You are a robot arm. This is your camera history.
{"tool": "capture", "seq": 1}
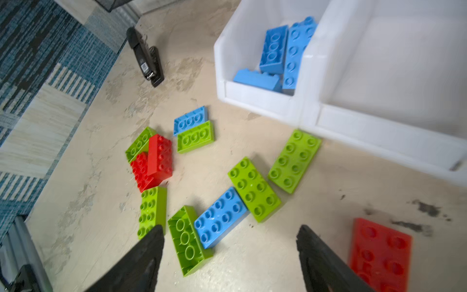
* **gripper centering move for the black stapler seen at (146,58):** Left 7.2 inches / up 3.3 inches.
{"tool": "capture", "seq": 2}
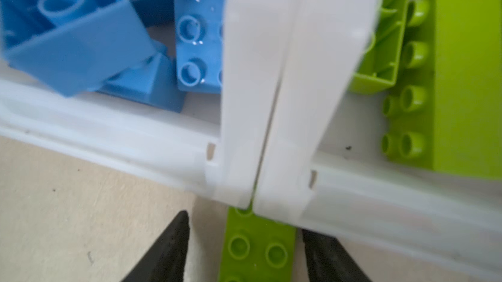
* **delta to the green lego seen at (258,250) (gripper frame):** Right 0.2 inches / down 0.1 inches / back 0.3 inches.
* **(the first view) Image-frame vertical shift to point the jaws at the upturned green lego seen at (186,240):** Down.
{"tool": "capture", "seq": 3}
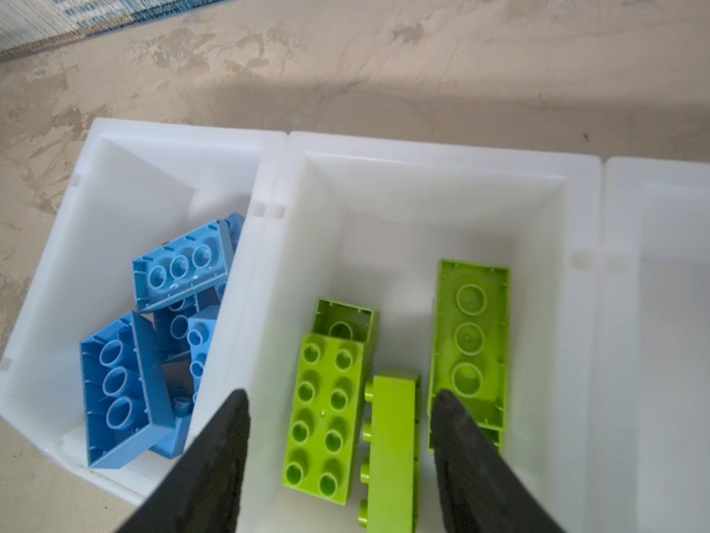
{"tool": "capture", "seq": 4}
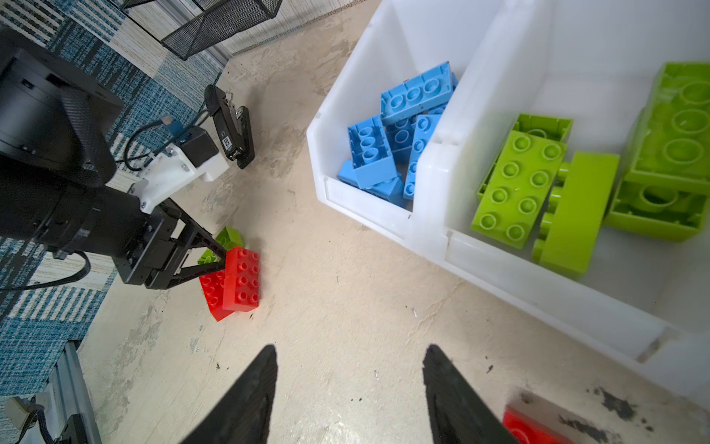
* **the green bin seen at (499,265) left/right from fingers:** Right 3.3 inches.
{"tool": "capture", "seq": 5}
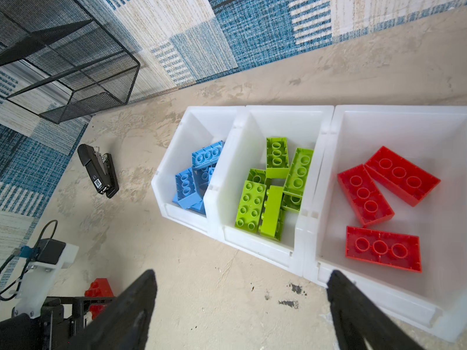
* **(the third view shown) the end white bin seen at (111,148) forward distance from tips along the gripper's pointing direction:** 5.0 inches.
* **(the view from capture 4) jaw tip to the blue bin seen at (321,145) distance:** 6.6 inches.
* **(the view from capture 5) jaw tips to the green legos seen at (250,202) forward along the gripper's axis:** 6.5 inches.
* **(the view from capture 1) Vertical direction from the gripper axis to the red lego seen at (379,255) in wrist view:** Down.
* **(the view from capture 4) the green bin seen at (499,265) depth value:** 5.4 inches.
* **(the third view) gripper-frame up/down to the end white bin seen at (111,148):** Up 1.4 inches.
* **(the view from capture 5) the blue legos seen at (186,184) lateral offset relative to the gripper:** Left 3.4 inches.
